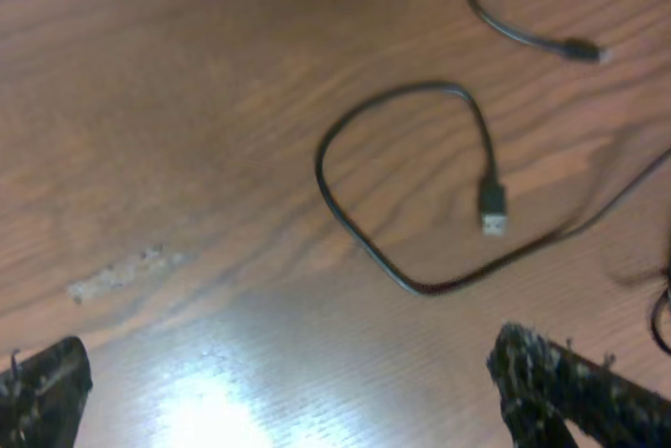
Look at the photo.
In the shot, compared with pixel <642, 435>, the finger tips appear higher.
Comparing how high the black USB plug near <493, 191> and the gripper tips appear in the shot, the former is higher.
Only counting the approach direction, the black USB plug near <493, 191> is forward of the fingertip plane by 18.5 centimetres.
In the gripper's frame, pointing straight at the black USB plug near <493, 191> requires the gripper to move down.
